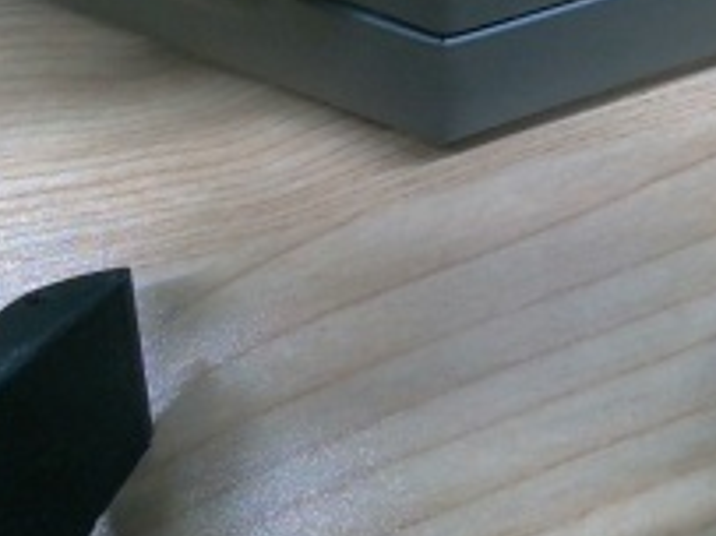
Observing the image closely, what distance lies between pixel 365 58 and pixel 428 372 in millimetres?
49

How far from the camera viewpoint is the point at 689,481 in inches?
4.24

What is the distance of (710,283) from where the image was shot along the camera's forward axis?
12.2 cm

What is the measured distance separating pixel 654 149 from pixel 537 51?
0.036m

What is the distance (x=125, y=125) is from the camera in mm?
145

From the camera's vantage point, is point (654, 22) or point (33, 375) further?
point (654, 22)

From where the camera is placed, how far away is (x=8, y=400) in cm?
7.1

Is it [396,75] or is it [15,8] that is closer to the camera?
[396,75]

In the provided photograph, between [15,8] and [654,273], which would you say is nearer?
[654,273]

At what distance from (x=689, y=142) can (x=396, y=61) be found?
6.0 centimetres

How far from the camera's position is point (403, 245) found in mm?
129

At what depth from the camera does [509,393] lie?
0.116 metres

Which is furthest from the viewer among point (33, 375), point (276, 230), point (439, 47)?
point (276, 230)

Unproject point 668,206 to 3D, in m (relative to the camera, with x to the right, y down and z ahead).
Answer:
(0.054, -0.011, 0.130)

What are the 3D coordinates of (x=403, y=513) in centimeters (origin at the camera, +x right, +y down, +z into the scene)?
(0.7, 3.5, 10.9)

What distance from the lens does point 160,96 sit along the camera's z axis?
147mm

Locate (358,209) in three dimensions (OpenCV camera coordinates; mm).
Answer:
(0, -10, 133)

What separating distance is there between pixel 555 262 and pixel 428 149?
0.103 feet

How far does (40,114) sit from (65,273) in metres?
0.036

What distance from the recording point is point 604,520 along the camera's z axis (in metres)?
0.106

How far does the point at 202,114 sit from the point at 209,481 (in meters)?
0.068

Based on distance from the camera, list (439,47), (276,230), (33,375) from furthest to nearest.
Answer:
(276,230), (439,47), (33,375)

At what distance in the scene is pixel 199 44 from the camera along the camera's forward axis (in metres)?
0.139
